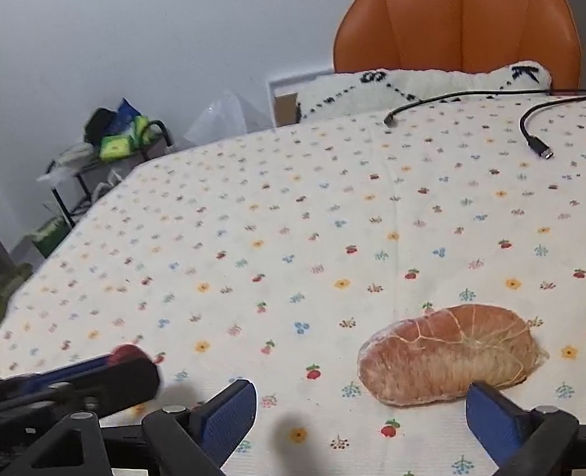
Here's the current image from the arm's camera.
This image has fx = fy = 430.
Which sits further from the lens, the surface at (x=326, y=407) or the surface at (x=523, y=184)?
The surface at (x=523, y=184)
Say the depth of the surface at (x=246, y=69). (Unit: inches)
64.8 in
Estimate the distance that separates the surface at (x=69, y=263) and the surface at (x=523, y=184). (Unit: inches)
14.9 in
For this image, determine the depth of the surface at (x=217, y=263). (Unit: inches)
11.1 in
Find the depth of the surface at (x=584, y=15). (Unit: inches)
47.3 in
